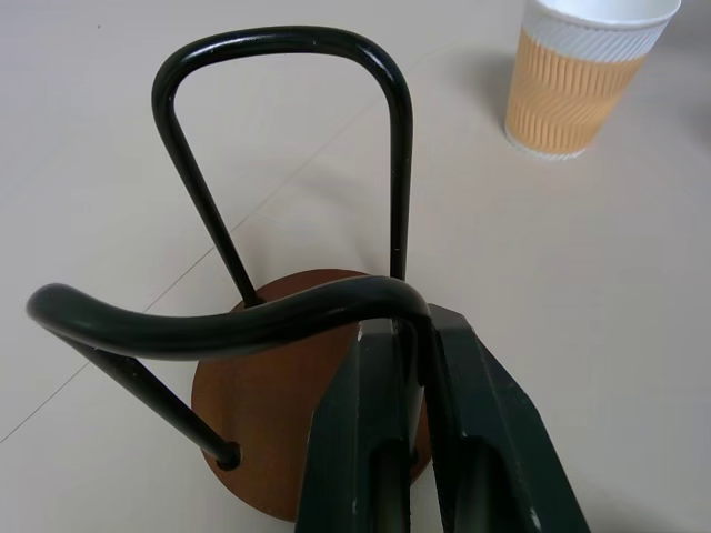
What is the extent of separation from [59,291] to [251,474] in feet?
0.359

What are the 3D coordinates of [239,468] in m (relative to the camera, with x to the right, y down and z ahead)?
(-0.041, 0.070, 0.153)

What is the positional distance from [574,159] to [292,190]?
0.578 ft

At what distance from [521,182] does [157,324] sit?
0.803 ft

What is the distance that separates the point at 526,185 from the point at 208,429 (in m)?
0.219

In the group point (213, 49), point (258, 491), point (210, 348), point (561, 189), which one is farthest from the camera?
point (561, 189)

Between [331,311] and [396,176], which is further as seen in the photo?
[396,176]

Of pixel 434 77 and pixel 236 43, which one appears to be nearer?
pixel 236 43

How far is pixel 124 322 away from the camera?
0.062 meters

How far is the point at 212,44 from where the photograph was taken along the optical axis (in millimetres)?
102

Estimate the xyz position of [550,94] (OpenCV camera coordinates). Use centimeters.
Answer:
(10.7, -9.5, 23.8)

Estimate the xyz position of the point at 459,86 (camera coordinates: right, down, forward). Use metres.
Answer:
(0.076, -0.134, 0.318)

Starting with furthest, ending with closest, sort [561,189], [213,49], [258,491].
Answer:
[561,189] > [258,491] > [213,49]

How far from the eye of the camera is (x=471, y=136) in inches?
11.26

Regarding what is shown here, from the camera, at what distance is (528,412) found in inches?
2.59

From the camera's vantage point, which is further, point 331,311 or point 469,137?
point 469,137

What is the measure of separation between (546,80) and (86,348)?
0.244m

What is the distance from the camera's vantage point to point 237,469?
153 millimetres

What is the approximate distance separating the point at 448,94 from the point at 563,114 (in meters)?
0.091

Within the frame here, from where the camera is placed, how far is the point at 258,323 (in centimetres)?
6.0

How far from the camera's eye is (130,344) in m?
0.061

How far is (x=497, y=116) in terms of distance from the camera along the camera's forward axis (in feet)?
0.975

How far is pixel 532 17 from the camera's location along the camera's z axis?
216 mm
